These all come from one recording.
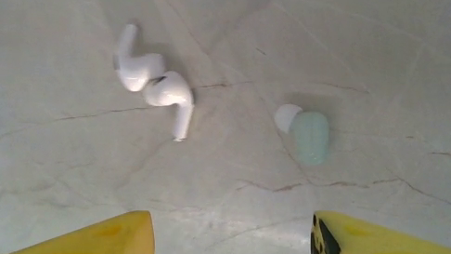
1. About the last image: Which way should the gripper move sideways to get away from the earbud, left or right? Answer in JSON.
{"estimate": "right"}
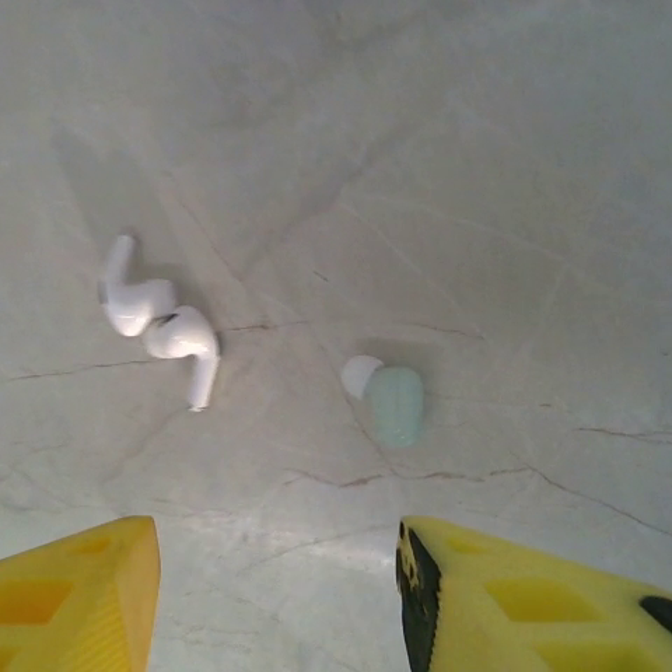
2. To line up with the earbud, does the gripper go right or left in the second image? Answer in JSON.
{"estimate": "left"}
